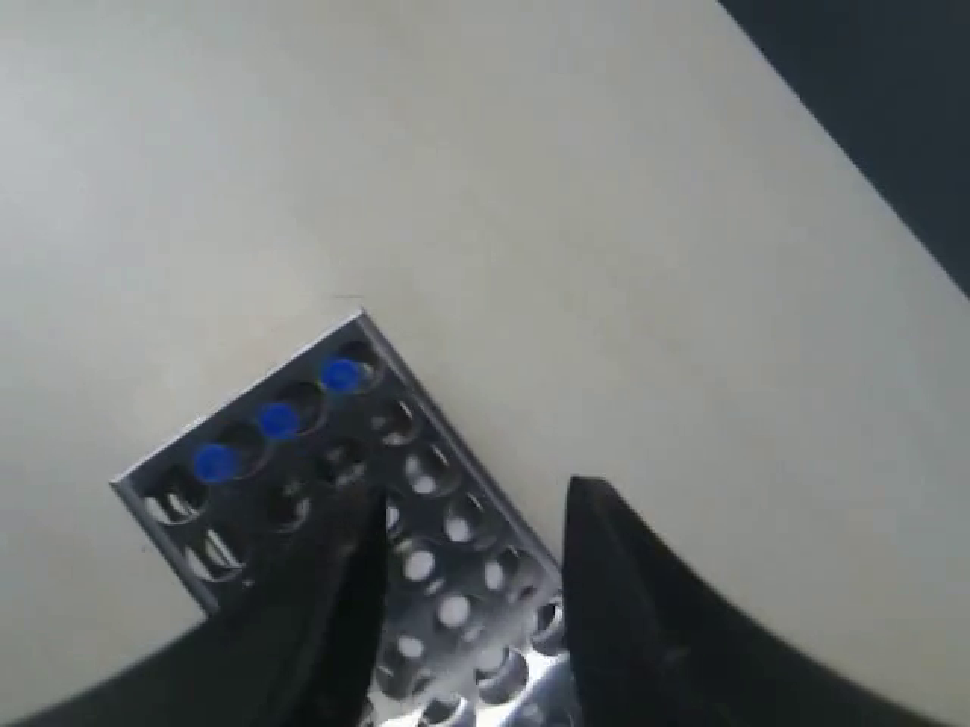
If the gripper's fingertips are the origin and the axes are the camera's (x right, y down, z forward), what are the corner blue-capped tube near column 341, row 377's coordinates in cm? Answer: [-4.7, -1.7, 13.1]
